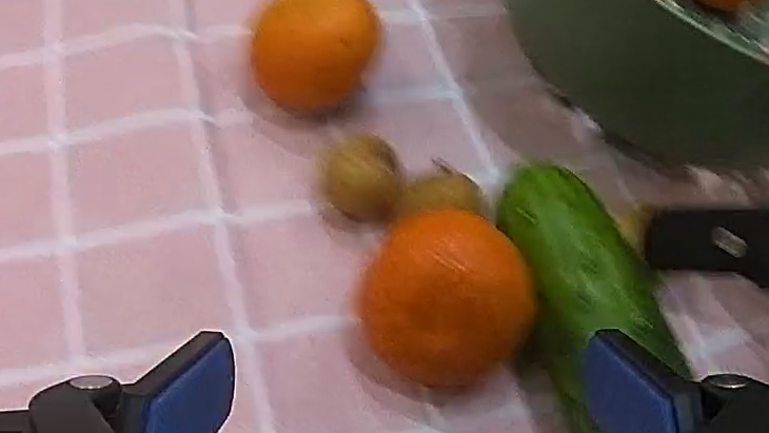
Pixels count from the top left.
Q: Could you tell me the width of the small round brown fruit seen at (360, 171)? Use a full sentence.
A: A grasp on the small round brown fruit seen at (360, 171) requires a jaw opening of about 1.0in.
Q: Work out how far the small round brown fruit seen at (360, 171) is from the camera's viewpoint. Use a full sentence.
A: The estimated depth of the small round brown fruit seen at (360, 171) from the camera is 9.1in.
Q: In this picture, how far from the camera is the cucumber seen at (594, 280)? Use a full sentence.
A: The camera depth at the cucumber seen at (594, 280) is 8.1in.
